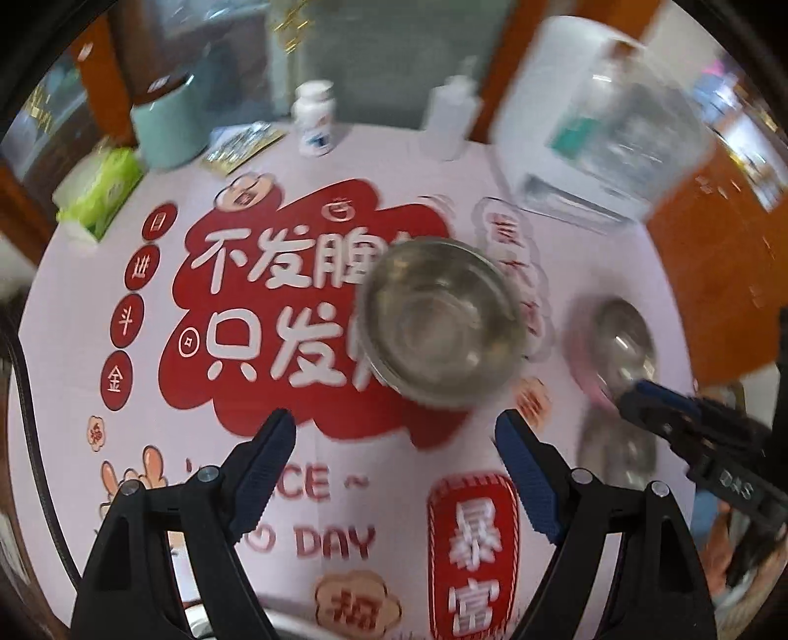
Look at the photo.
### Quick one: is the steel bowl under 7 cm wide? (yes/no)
No.

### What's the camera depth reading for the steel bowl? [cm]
28.9 cm.

